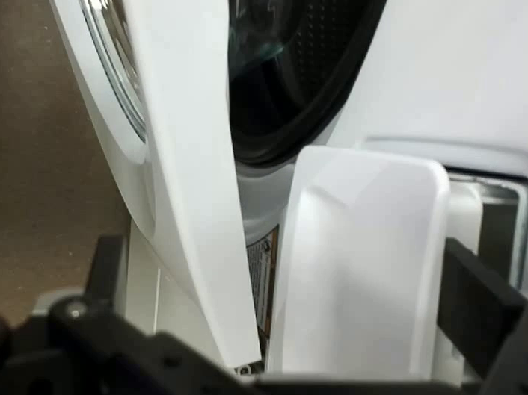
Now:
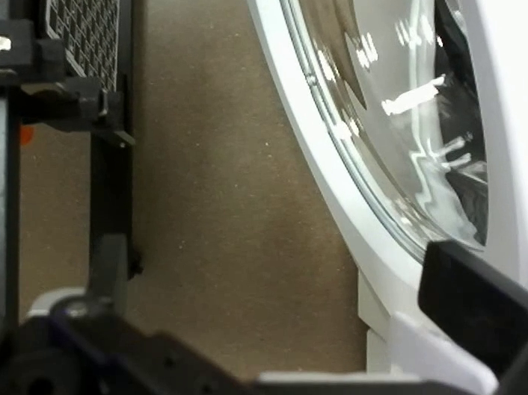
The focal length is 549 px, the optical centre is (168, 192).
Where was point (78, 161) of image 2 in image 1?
out of view
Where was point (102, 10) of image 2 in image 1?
out of view
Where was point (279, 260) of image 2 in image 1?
[54, 149]
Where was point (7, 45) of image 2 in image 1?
out of view
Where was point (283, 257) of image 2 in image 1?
[58, 146]
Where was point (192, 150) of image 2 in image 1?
out of view
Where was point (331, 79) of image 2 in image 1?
out of view
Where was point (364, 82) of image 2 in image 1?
out of view
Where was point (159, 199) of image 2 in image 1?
out of view
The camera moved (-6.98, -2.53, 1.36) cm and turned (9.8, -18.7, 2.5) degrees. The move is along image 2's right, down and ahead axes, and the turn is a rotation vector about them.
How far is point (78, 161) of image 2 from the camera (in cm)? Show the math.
Same point in image 1: out of view, so can't triangulate
Depth ≈ 95.4 cm
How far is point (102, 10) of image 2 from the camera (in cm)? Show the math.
Same point in image 1: out of view, so can't triangulate
Depth ≈ 68.7 cm
